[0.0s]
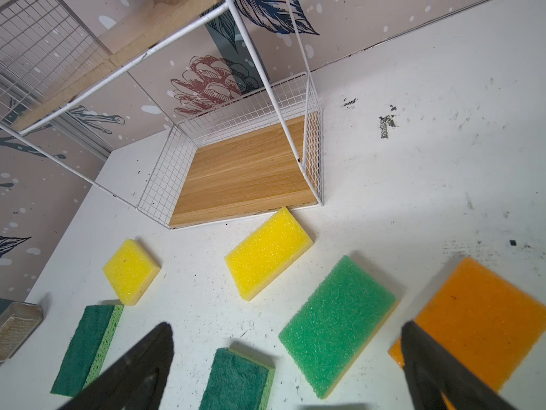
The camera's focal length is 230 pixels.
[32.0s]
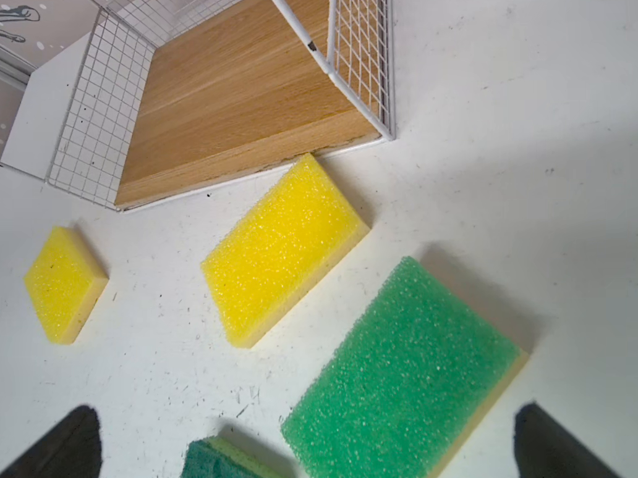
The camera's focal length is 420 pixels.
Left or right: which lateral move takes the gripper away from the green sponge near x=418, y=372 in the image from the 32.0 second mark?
left
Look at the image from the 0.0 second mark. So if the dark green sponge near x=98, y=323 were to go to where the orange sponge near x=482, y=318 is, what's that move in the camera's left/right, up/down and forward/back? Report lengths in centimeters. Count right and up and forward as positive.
[+47.7, +9.3, -17.8]
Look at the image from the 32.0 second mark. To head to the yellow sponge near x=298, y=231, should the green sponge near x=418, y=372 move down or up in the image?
up
